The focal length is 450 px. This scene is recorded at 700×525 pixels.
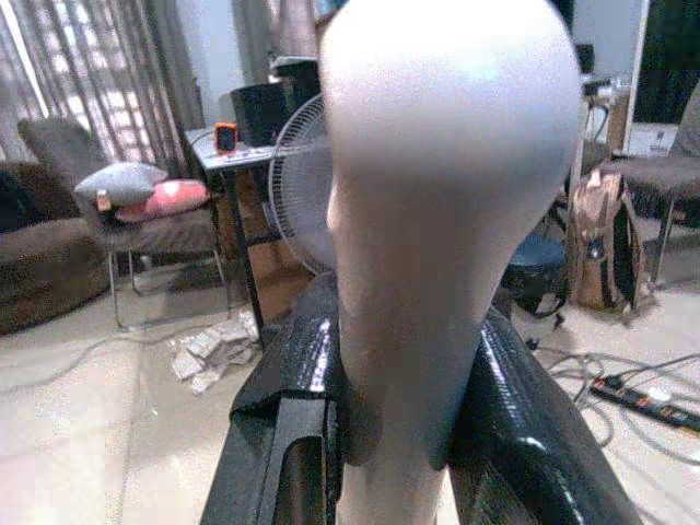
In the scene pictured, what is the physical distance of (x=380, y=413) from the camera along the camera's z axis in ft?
0.223

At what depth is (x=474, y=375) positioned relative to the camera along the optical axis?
0.061 metres

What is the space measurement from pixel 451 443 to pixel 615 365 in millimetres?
1400

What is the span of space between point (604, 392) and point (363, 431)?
1271 mm

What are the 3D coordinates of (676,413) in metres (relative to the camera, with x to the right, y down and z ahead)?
(0.751, 0.360, 1.044)

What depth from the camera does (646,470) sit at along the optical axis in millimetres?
942

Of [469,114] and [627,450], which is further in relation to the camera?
[627,450]

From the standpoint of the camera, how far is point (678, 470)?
93.8cm

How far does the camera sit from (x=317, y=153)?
36.48 inches

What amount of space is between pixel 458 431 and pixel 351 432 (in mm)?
18

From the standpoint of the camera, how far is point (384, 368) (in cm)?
6.2

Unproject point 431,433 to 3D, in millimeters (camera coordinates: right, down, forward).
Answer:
(11, 25, 64)

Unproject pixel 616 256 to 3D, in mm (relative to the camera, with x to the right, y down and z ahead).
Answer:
(832, -13, 1422)

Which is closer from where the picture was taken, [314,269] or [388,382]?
[388,382]

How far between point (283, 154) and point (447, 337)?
0.895m

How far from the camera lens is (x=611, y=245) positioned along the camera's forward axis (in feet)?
4.621

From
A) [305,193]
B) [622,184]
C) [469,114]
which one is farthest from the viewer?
[622,184]

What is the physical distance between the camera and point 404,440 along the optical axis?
0.067 m

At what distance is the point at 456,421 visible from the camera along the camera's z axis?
0.064m

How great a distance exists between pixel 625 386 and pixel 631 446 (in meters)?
0.182

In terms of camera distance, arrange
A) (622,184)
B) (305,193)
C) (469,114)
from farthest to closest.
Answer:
(622,184)
(305,193)
(469,114)

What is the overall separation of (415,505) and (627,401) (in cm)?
125.1
